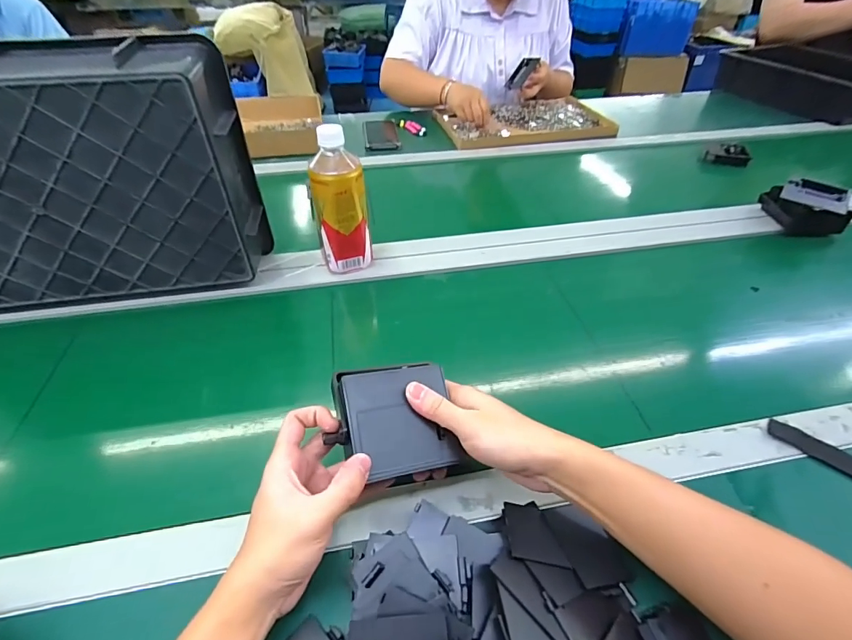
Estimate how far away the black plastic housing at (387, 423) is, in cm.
34.4
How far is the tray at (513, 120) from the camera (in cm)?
105.4
